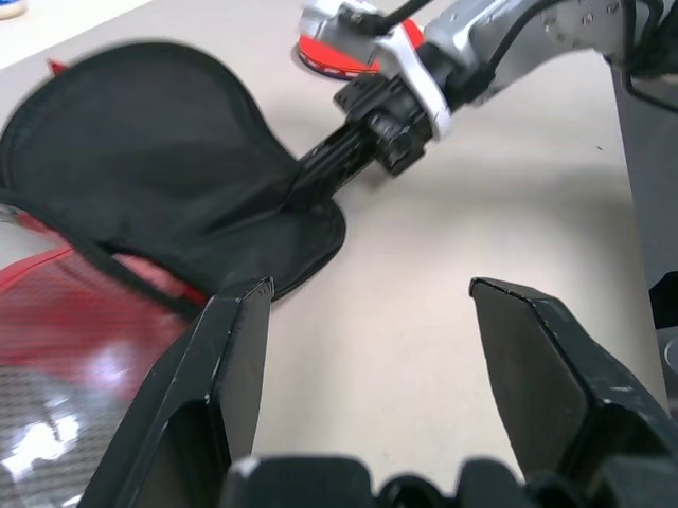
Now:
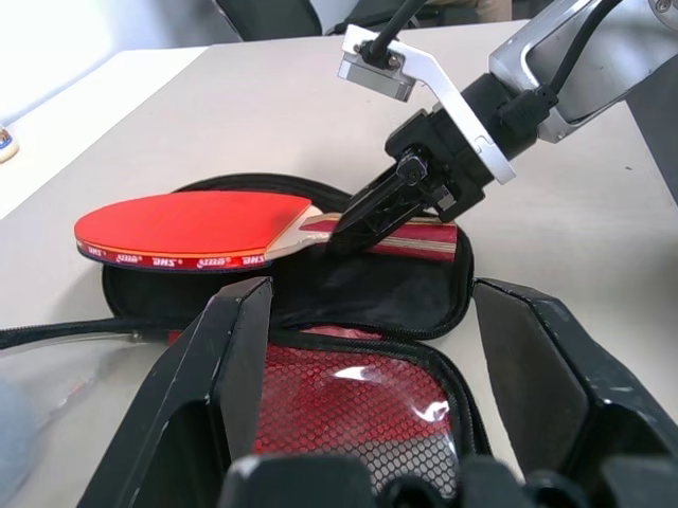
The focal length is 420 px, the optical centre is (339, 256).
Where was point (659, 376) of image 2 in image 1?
[571, 293]
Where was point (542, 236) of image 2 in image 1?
[507, 178]
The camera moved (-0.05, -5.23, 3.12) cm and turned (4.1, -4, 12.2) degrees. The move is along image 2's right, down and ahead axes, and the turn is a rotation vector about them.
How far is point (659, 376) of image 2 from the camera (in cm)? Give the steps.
Match in image 1: (571, 293)
Lens distortion: small
Without the rotation = (571, 293) rotated by (-4.1, 4, -12.2) degrees = (618, 270)
Parallax in y = 270 - 376 = -106 px
Pixels from centre = 270 - 256 = 14 px
Depth = (focal length * move down - pixels from centre * move ahead) / parallax = (420 * (-5.23) - 14 * 3.12) / (-106) = (-2196.6 - 43.68) / (-106) = -2240.28 / (-106) = 21.1 cm
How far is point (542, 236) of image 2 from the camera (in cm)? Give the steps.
Match in image 1: (507, 178)
Lens distortion: small
Without the rotation = (507, 178) rotated by (-4.1, 4, -12.2) degrees = (522, 169)
Parallax in y = 169 - 236 = -67 px
Pixels from centre = 169 - 256 = -87 px
Depth = (focal length * move down - pixels from centre * move ahead) / parallax = (420 * (-5.23) - (-87) * 3.12) / (-67) = (-2196.6 - (-271.44)) / (-67) = -1925.16 / (-67) = 28.7 cm
